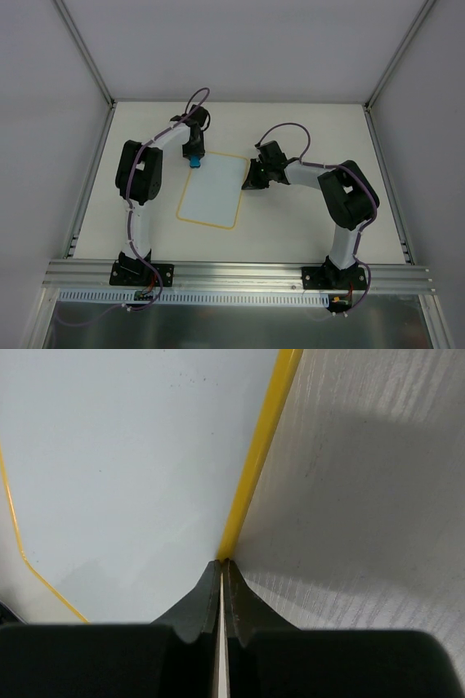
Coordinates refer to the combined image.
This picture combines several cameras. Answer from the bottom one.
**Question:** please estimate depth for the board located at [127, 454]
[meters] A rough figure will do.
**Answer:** ~0.16 meters.

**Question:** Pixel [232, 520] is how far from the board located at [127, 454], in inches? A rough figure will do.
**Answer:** ~3 inches.

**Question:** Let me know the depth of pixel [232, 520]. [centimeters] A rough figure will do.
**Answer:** ~14 centimeters.

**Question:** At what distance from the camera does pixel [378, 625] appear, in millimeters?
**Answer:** ~119 millimeters.

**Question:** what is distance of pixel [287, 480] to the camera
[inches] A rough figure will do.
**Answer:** ~5 inches.

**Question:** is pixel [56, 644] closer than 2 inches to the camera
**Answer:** Yes.

